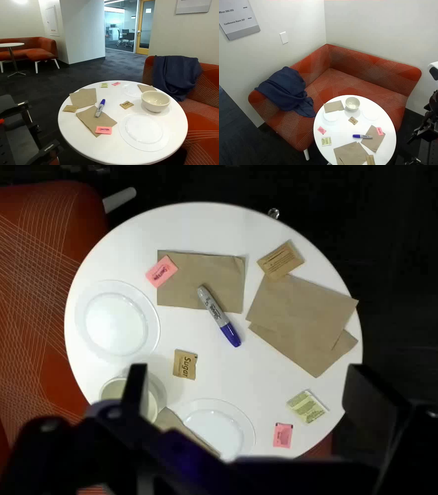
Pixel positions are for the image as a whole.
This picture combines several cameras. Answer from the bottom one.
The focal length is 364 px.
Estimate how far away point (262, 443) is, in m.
0.802
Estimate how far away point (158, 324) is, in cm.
73.0
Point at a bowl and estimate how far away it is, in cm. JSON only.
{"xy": [110, 388], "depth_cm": 79.3}
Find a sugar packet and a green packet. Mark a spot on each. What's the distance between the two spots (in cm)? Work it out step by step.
Sugar packet: pixel (184, 364), depth ≈ 75.7 cm
Green packet: pixel (307, 406), depth ≈ 74.2 cm
Offset in the image plane ≈ 26.4 cm
Depth offset = 75.7 − 74.2 = 1.5 cm
Distance = √(offset in the image plane² + depth offset²) = √(26.4² + 1.5²) = 26.4 cm
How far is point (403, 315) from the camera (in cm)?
136.3
